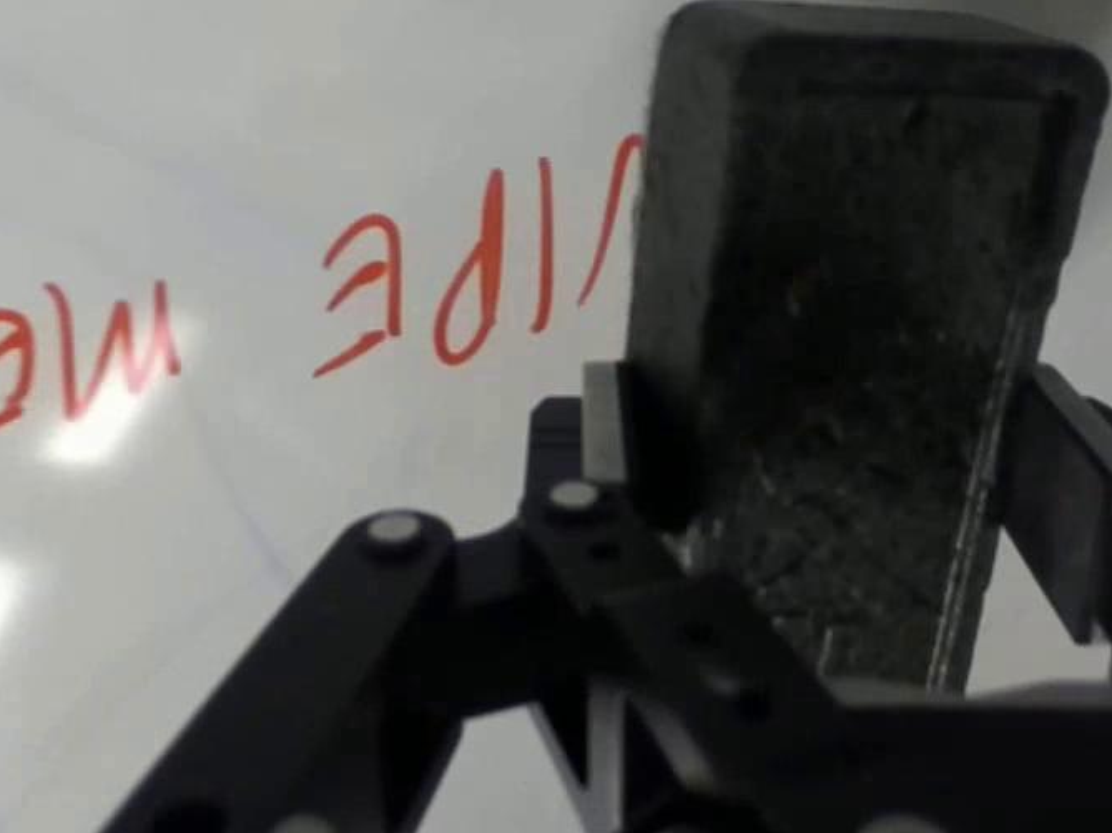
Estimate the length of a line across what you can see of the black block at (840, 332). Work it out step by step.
Actual span ≈ 5.1 cm
Edge pixels: (632, 281), (1017, 376)
Apparent span = √((1017 − 632)² + (376 − 281)²) = 397 px
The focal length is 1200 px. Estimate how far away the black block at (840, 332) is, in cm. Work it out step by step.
Depth = focal length × actual span ÷ apparent span = 1200 × 5.1 ÷ 397 = 15.4 cm
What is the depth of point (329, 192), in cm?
23.8
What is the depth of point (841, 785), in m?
0.080
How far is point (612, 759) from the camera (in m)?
0.105
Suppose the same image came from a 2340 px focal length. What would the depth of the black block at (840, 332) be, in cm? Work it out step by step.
Depth = focal length × actual span ÷ apparent span = 2340 × 5.1 ÷ 397 = 30.1 cm
